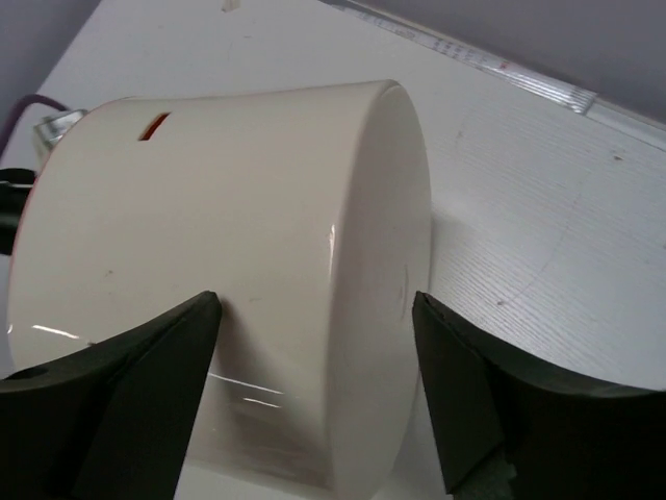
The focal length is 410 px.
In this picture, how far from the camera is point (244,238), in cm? 15.3 cm.
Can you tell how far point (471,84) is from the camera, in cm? That's 40.3 cm.
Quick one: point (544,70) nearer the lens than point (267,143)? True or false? false
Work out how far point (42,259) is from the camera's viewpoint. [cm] It's about 18.9 cm away.
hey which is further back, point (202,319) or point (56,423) That's point (202,319).
